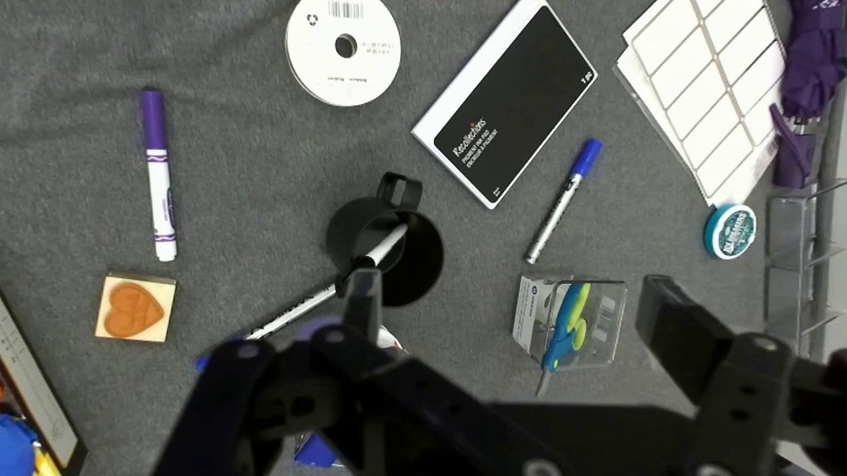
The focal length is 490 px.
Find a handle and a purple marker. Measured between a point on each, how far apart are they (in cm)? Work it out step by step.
Handle: at (392, 177), depth ≈ 42.8 cm
Purple marker: at (151, 96), depth ≈ 38.2 cm
Offset in the image plane ≈ 19.5 cm
Depth offset = 42.8 - 38.2 = 4.6 cm
Total distance = √(offset in the image plane² + depth offset²) = √(19.5² + 4.6²) = 20.0 cm
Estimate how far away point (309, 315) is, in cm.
47.4
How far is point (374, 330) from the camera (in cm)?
13.0
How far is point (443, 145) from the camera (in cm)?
47.6
